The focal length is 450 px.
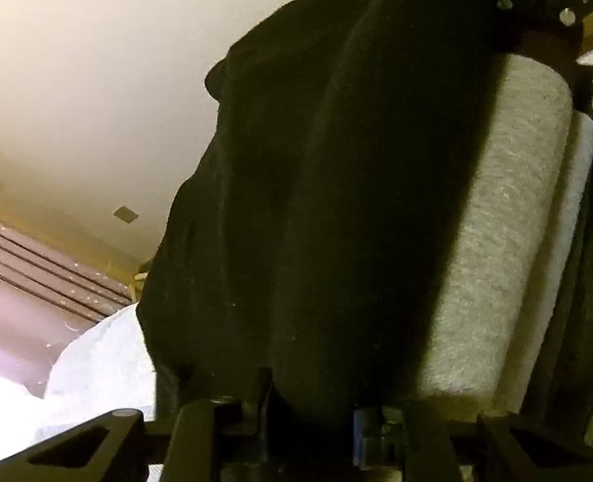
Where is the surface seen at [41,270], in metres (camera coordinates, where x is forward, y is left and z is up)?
(1.495, 0.950, -0.087)

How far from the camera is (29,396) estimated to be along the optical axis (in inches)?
50.87

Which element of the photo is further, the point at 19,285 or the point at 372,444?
the point at 19,285

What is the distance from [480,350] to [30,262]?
1699mm

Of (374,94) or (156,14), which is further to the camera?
(156,14)

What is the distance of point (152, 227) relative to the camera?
188.4 cm

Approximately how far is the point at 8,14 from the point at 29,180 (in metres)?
0.740

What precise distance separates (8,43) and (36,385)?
44.83 inches

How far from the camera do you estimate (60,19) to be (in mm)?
1086

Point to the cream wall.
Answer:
[40,73]

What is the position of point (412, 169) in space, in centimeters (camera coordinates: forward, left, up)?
(13.8, -3.6, 2.3)

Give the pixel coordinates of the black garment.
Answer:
(324, 163)

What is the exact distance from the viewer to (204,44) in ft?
4.032

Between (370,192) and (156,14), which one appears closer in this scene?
(370,192)

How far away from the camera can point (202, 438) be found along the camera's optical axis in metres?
0.085

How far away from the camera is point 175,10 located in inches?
44.26

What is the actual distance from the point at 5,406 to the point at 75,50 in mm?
1165

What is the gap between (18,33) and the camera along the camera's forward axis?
1.087m

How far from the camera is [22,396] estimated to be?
1273 mm
